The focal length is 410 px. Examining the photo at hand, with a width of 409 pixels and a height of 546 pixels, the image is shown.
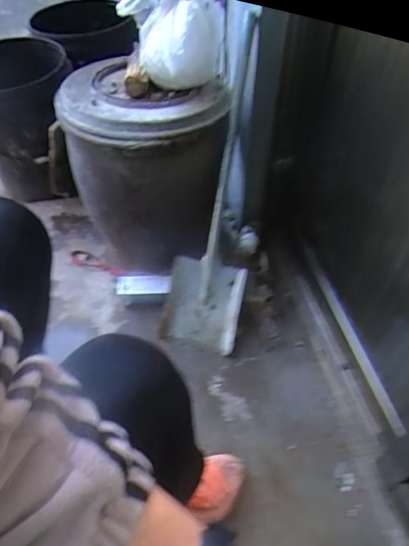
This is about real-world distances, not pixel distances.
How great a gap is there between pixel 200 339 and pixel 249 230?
0.922 feet

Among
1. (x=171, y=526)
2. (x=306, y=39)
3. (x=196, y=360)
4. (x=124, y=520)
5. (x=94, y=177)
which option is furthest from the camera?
(x=196, y=360)

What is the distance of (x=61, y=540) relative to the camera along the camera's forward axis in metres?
0.202

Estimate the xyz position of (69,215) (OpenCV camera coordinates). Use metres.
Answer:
(-0.352, -0.149, 1.074)

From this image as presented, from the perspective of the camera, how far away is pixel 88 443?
0.221m

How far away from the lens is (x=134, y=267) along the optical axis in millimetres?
883

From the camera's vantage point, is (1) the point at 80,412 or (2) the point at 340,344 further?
(2) the point at 340,344

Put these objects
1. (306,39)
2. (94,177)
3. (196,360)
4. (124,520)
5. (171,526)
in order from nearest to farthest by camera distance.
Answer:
(124,520) < (171,526) < (306,39) < (94,177) < (196,360)

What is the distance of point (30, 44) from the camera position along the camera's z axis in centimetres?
125.2

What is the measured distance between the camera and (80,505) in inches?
8.03

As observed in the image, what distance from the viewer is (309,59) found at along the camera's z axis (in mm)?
665

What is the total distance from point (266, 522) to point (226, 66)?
0.745m

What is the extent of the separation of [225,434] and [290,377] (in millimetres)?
162

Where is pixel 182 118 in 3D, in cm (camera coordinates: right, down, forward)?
(-3.5, -23.8, 63.6)

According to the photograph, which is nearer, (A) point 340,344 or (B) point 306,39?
(B) point 306,39

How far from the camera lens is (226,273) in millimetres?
801

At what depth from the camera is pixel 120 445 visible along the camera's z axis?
237mm

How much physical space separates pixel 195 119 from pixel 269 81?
150 mm

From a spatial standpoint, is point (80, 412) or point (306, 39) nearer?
point (80, 412)

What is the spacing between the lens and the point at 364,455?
2.175 feet

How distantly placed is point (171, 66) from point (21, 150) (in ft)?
1.918

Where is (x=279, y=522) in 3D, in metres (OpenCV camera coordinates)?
(0.115, 0.384, 0.634)

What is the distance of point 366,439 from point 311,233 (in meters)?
0.396
